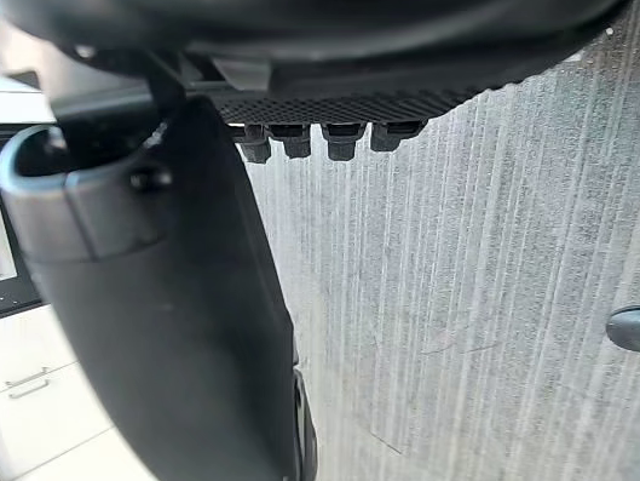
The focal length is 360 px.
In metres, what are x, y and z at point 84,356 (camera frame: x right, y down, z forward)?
(-0.033, 0.016, 0.052)

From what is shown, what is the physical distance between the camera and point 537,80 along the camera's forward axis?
577mm

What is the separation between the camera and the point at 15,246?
1091mm

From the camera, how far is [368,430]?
40.42 inches

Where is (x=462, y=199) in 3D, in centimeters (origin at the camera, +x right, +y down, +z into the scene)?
(27.3, -7.9, 70.7)

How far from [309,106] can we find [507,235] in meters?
0.67

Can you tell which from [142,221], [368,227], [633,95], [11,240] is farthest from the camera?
[11,240]

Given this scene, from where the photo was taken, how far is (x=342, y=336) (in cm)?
102.8

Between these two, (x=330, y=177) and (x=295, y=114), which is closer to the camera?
(x=295, y=114)

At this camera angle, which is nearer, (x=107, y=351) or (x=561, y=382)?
(x=107, y=351)

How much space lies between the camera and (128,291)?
0.05 meters

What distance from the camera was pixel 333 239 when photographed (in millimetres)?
982

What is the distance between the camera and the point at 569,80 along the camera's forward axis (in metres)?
0.55

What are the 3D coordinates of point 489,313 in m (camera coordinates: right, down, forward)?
(0.325, 0.140, 0.714)

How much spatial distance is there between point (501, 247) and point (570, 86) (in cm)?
28.0

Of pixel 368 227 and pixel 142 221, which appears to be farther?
pixel 368 227

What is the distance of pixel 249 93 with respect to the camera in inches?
2.67

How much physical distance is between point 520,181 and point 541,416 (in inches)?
16.91

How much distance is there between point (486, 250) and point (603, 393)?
0.936ft

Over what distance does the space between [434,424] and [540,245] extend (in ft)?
1.61

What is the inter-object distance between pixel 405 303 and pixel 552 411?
0.33 metres

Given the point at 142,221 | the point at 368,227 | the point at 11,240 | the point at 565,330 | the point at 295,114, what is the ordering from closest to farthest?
the point at 142,221
the point at 295,114
the point at 565,330
the point at 368,227
the point at 11,240

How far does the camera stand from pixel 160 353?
0.173ft
